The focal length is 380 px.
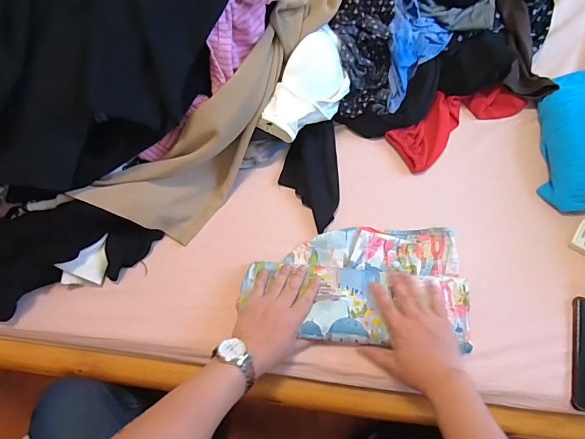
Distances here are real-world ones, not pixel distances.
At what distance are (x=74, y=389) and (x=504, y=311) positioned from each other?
0.69 m

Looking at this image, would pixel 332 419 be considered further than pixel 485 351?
Yes

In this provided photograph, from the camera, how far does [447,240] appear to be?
61.0 centimetres

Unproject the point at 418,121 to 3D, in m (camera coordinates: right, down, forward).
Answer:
(0.243, -0.187, 0.723)

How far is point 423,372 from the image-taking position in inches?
19.54

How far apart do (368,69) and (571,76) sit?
0.41m

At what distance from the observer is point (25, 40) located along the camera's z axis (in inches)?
18.50

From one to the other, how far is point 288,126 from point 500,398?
1.739ft

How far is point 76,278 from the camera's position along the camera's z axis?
63.2 centimetres

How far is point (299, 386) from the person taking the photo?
60.2 centimetres

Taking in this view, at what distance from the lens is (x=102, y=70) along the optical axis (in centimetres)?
51.4

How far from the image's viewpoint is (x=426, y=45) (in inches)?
27.88

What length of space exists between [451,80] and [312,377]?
595 millimetres

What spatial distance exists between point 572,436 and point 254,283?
52.8 centimetres

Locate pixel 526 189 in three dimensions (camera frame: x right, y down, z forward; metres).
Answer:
(0.421, -0.055, 0.671)

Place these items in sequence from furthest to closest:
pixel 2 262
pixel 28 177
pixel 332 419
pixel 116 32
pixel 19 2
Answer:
pixel 332 419 > pixel 2 262 > pixel 28 177 > pixel 116 32 > pixel 19 2

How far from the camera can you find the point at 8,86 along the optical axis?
1.594ft

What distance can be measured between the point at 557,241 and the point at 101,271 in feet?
2.48

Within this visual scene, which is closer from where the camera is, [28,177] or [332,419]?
[28,177]

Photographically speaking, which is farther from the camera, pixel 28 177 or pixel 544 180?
pixel 544 180

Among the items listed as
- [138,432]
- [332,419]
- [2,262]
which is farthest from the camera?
[332,419]

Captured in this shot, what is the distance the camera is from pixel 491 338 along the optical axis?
0.58 metres

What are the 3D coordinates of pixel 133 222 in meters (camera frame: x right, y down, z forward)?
(-0.265, 0.006, 0.645)
